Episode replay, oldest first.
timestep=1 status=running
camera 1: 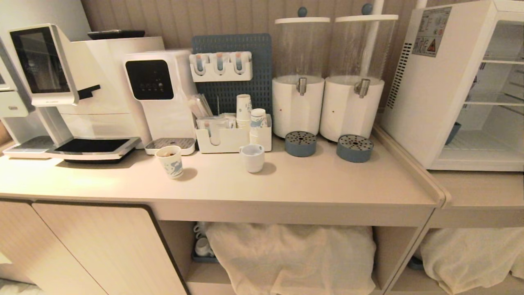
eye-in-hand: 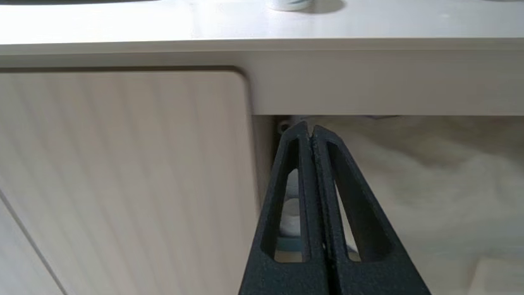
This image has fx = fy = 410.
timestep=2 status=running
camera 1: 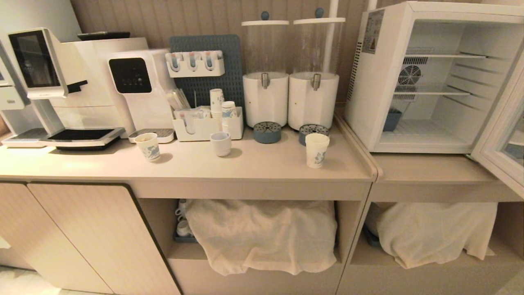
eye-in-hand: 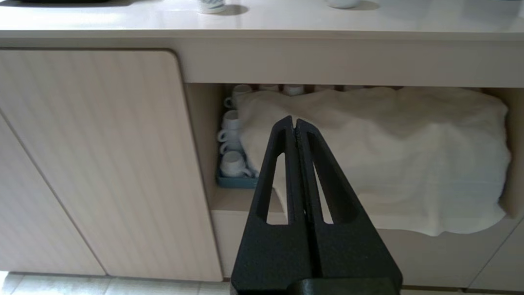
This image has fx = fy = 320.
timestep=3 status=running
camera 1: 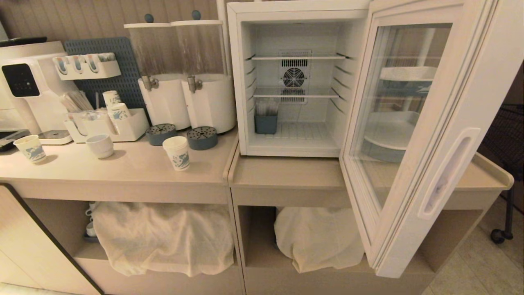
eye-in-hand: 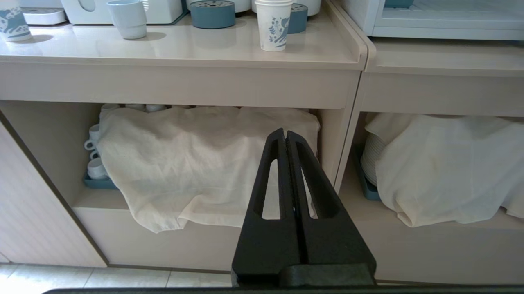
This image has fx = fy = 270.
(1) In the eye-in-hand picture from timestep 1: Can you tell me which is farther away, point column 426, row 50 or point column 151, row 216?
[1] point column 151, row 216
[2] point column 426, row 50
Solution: 1
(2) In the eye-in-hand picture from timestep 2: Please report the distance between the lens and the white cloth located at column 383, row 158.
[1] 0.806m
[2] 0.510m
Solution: 1
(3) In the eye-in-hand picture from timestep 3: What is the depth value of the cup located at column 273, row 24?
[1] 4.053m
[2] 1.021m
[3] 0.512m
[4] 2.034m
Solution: 3
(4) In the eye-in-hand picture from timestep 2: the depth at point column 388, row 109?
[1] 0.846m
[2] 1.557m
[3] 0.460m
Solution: 1
